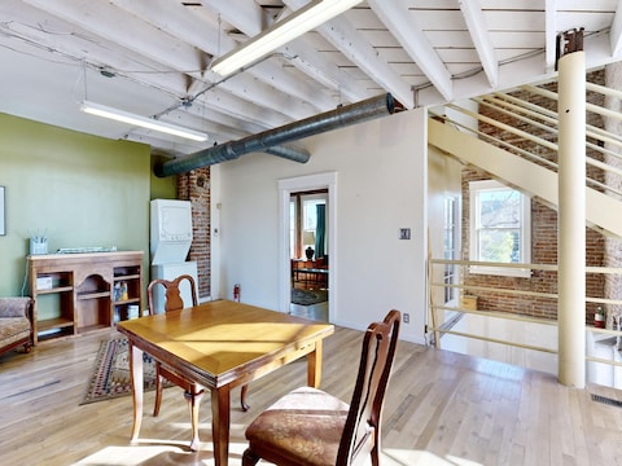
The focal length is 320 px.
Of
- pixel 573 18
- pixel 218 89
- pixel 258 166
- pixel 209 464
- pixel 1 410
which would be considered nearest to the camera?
pixel 209 464

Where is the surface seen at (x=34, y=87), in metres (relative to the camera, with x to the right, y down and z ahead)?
(-2.75, -1.45, 2.90)

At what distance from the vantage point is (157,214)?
4828mm

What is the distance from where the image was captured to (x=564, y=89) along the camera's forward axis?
2.89 meters

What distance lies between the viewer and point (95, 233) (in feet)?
14.2

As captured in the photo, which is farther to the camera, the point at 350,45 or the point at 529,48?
the point at 529,48

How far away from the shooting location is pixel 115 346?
3.45 m

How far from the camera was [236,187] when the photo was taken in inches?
224

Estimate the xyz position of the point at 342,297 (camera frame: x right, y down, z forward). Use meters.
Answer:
(0.39, 0.87, 4.46)

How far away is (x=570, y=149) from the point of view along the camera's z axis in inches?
114

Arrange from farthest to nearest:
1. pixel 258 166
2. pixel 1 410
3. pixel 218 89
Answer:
pixel 258 166 → pixel 218 89 → pixel 1 410

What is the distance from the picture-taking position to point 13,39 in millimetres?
2158

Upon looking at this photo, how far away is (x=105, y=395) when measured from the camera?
2.42m

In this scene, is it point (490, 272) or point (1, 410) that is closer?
point (1, 410)

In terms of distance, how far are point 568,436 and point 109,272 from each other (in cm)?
465

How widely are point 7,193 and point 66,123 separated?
1.12 metres

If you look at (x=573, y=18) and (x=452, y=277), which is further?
(x=452, y=277)

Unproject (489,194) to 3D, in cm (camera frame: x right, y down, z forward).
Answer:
(303, -67, 605)

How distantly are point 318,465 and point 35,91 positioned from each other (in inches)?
159

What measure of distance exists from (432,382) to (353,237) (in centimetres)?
193

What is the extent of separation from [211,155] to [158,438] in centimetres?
350

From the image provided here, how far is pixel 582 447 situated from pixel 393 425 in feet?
3.51

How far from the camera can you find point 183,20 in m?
2.17
